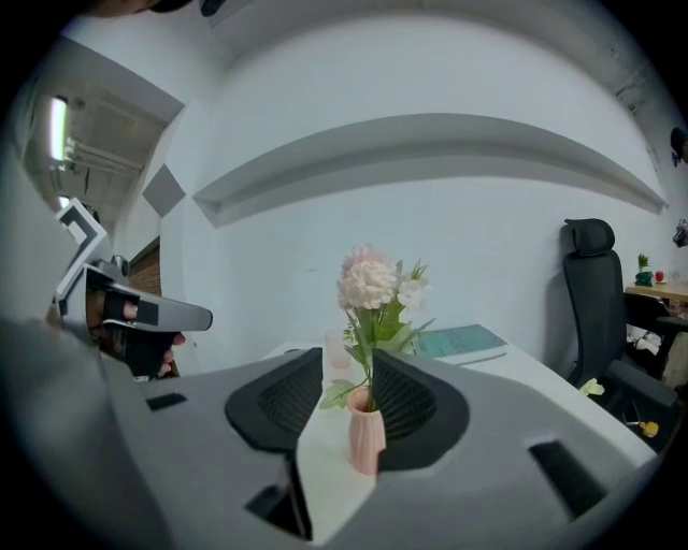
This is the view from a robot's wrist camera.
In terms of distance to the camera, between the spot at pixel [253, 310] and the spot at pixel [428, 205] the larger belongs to the spot at pixel [253, 310].
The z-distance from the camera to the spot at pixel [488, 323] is 45.6 centimeters.
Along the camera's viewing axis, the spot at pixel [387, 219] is 54.5 centimeters out.
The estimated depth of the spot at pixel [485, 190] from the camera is 45.2 centimeters.
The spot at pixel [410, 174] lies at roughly 52.2 centimeters from the camera.
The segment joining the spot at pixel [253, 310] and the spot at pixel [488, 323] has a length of 97.8 centimeters.
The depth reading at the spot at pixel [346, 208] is 58.1 centimeters.
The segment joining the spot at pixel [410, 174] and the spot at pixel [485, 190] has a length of 29.5 centimeters.
